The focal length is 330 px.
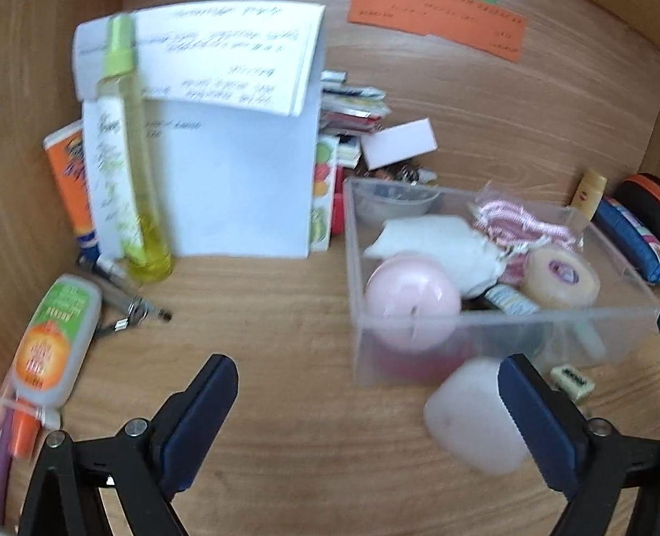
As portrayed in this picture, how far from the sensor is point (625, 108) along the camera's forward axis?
1.025ft

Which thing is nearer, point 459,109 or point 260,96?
point 260,96

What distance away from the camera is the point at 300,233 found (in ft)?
0.978

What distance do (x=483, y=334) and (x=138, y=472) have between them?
17.3 cm

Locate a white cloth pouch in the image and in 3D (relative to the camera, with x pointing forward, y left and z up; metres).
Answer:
[434, 241], at (0.217, -0.071, 0.018)

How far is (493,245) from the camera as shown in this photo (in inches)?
8.60

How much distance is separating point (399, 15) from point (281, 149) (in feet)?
0.691

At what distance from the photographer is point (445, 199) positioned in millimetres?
288

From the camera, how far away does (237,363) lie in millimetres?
215

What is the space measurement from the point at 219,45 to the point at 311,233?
18.7 cm

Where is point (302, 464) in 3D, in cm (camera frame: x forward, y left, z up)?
(16.4, 1.9, -11.1)

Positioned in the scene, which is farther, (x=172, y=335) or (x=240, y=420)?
(x=172, y=335)

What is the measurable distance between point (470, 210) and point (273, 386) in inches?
8.90

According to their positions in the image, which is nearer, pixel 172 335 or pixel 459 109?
pixel 172 335

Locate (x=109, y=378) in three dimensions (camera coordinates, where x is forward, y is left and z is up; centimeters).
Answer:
(18.8, 15.9, -7.7)

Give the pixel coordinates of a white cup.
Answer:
[472, 424]

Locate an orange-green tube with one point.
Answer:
(55,332)

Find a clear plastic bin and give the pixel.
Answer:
(510,321)

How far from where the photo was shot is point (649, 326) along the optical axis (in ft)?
0.582

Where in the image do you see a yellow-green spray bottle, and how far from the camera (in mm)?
(131,160), 203 mm

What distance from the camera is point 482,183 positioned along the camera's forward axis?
40.6cm

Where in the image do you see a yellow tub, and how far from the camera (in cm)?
(564, 278), 20.7 cm

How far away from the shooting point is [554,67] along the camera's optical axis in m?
0.297
